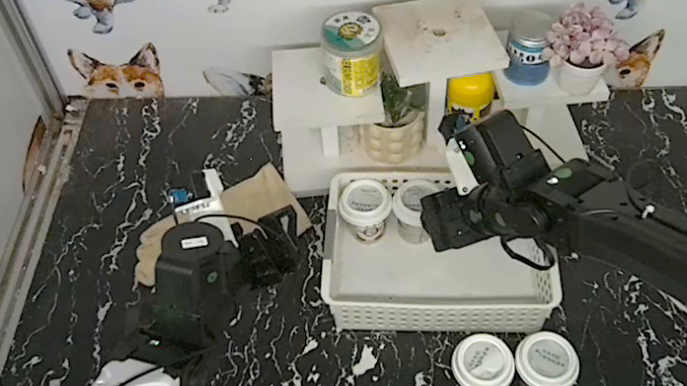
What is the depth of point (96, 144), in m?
1.186
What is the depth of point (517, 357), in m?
0.868
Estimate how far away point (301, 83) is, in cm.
103.9
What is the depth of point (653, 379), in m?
0.925
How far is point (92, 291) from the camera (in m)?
1.010
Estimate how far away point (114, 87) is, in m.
1.258
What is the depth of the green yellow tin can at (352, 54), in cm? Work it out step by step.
Actual size ≈ 11.4 cm
Edges: (352, 11), (352, 96)
Size in the image = 96 - 11 = 85 px
Focal length ≈ 740 px
Depth = focal length × actual size / size in the image = 740 × 11.4 / 85 = 99.2 cm
